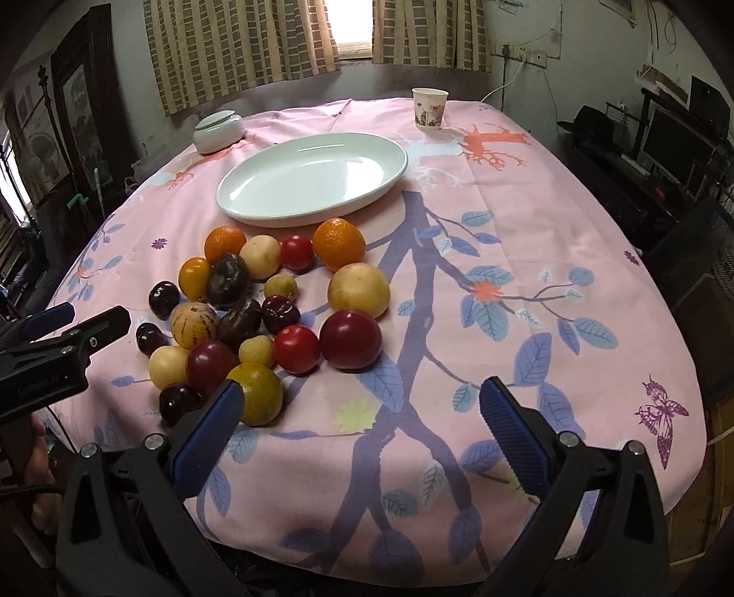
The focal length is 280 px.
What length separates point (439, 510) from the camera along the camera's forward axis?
4.41 inches

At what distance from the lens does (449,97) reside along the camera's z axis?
3.148ft

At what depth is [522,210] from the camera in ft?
0.924

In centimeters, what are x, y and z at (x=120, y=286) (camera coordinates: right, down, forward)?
(-31.9, -1.8, 26.9)

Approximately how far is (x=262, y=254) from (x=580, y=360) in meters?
0.274

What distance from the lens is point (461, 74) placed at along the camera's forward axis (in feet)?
2.823

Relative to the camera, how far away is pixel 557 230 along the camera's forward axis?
0.253 meters

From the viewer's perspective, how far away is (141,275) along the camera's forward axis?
0.905 feet

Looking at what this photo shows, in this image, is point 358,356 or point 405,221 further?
point 405,221

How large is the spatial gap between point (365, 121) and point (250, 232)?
0.422m

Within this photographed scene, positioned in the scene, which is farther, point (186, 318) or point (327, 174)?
point (327, 174)

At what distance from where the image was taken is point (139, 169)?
2.723 ft

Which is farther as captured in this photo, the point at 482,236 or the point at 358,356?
the point at 482,236

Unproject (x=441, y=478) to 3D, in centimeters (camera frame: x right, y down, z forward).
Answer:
(4.0, 9.2, 12.1)

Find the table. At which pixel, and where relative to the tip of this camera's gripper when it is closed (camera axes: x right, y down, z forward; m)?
(551, 230), offset (0.206, -0.114, 0.126)

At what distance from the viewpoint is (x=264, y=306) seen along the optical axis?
195 mm

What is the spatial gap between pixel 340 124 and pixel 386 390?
58.0cm

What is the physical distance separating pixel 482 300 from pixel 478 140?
0.367 meters
